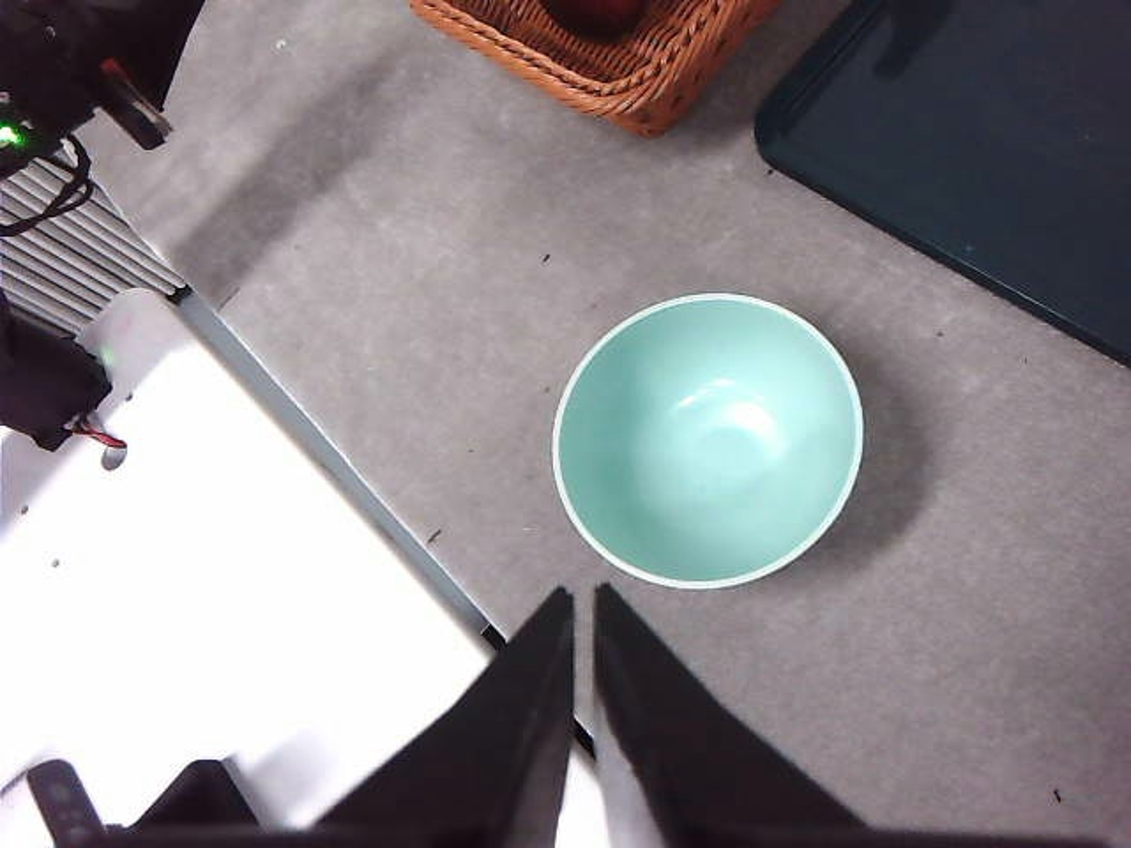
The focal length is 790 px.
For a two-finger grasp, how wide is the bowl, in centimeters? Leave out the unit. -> 12.3
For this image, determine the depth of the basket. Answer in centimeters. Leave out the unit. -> 36.7
